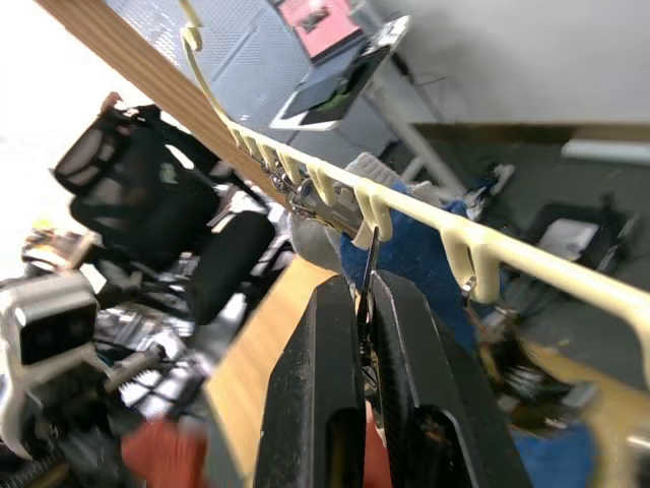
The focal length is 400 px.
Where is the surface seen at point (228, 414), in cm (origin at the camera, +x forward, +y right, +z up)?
(57.9, -14.2, -25.4)

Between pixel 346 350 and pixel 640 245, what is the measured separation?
1.150 metres

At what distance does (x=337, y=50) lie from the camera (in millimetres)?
1174

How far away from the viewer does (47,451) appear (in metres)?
0.216

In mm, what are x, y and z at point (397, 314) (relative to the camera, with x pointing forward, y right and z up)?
(75, 14, -14)

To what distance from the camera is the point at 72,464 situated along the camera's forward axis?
8.33 inches

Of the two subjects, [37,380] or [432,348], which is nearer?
[432,348]

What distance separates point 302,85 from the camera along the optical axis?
127.4cm

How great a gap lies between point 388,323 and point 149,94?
12.80 inches

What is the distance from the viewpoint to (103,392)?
0.229 m

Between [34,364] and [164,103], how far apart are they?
8.60 inches

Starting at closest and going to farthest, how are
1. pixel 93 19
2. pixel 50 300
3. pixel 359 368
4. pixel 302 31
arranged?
pixel 359 368, pixel 50 300, pixel 93 19, pixel 302 31

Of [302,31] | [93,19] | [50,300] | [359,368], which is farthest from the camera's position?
[302,31]

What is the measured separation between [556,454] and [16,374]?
0.333 meters

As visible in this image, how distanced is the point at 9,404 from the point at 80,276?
0.078m

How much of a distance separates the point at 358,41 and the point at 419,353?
118.6cm

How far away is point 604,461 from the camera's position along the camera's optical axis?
0.246 m

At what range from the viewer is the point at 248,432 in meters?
0.520

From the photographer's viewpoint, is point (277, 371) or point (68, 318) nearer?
point (277, 371)

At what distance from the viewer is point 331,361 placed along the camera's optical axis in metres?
0.066

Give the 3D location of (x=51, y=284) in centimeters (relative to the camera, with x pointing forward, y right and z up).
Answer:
(22.0, -15.4, -2.4)

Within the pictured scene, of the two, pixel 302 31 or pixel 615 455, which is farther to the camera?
pixel 302 31

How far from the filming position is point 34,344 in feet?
0.685
